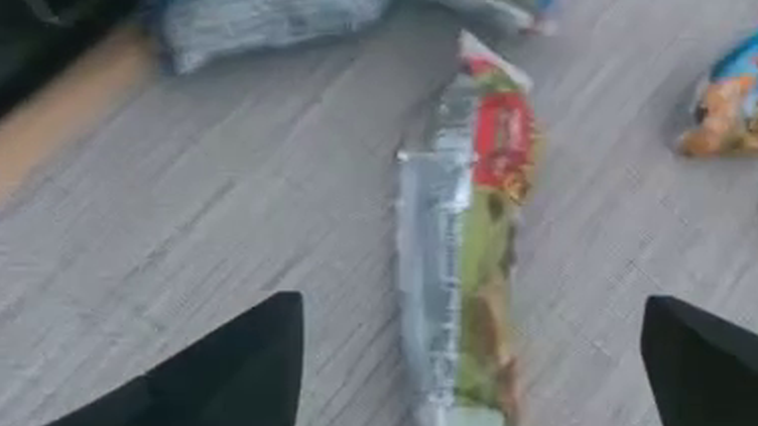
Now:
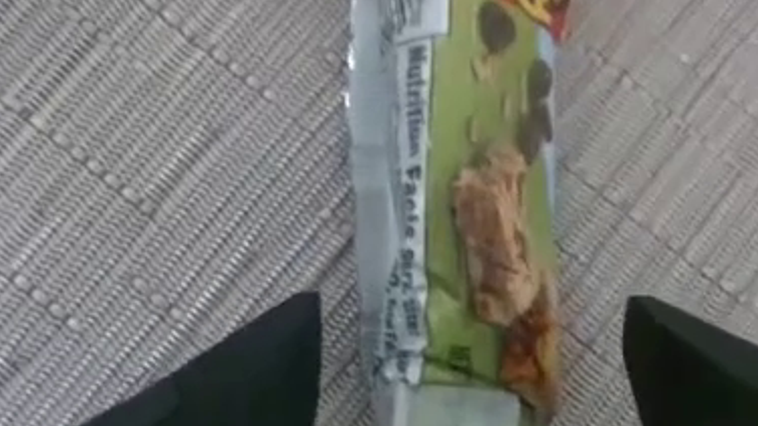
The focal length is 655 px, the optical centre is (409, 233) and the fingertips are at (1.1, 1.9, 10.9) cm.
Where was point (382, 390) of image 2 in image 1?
[426, 408]
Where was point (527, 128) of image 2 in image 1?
[505, 259]
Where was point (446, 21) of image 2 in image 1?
[469, 201]
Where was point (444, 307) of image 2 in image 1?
[467, 362]
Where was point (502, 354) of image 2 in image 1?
[496, 389]
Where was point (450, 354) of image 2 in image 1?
[468, 389]
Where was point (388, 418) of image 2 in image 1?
[431, 425]
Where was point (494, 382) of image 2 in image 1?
[492, 405]
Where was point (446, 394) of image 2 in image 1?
[465, 411]
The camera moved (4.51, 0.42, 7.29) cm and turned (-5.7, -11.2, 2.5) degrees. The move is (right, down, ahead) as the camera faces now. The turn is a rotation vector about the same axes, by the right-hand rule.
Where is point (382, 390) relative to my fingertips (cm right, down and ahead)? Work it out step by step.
Match in image 1: (426, 408)
Lens distortion: small
Corrected for the turn = (426, 408) rotated by (5.7, 11.2, -2.5) degrees = (561, 339)
Shift in x = 561 - 382 = 179 px
Pixels from centre = 561 - 409 = 152 px
Depth = (focal length * move right - pixels from centre * move ahead) / shift = (655 * 4.51 - 152 * 7.29) / 179 = (2954.05 - 1108.08) / 179 = 1845.97 / 179 = 10.3 cm
Right of the camera = (x - centre x) * depth / focal length = (382 - 409) * 10.3 / 655 = -0.4 cm
Down from the camera = (y - centre y) * depth / focal length = (390 - 233) * 10.3 / 655 = 2.5 cm
From the fingertips = (right, down, depth) - fingertips = (-0.4, 2.5, 10.3) - (1.1, 1.9, 10.9) = (-1.5, 0.6, -0.6) cm
Between the fingers? yes
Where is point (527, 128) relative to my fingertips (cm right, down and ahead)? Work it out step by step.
Match in image 1: (505, 259)
Lens distortion: small
Corrected for the turn = (505, 259) rotated by (5.7, 11.2, -2.5) degrees = (641, 186)
Shift in x = 641 - 527 = 114 px
Pixels from centre = 641 - 409 = 232 px
Depth = (focal length * move right - pixels from centre * move ahead) / shift = (655 * 4.51 - 232 * 7.29) / 114 = (2954.05 - 1691.28) / 114 = 1262.77 / 114 = 11.1 cm
Right of the camera = (x - centre x) * depth / focal length = (527 - 409) * 11.1 / 655 = 2.0 cm
Down from the camera = (y - centre y) * depth / focal length = (128 - 233) * 11.1 / 655 = -1.8 cm
From the fingertips = (right, down, depth) - fingertips = (2.0, -1.8, 11.1) - (1.1, 1.9, 10.9) = (0.9, -3.7, 0.2) cm
Between the fingers? no
